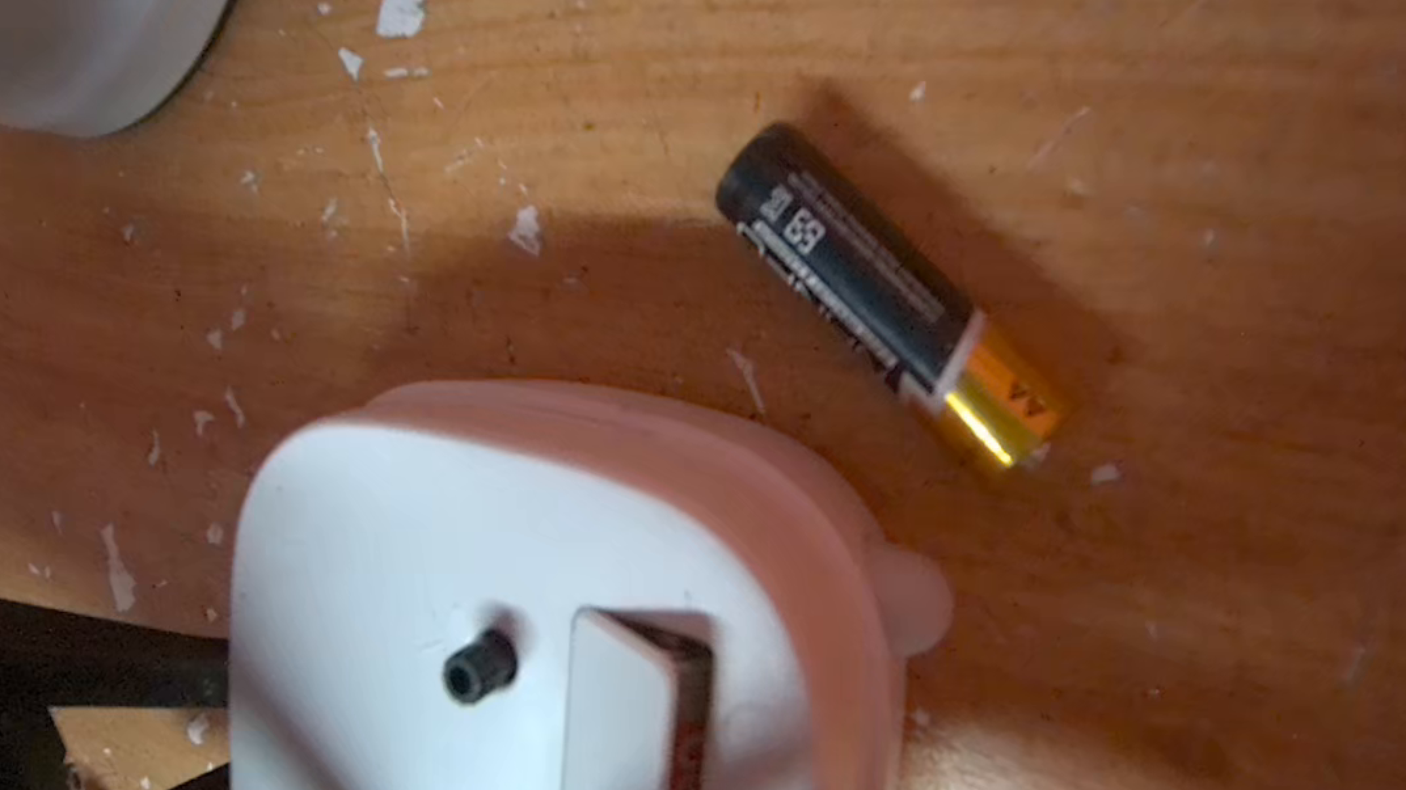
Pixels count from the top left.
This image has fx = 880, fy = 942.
Query: How long is the black-and-gold battery in actual size? (Unit: inches)
Result: The real-world length of the black-and-gold battery comes to approximately 1.9 inches.
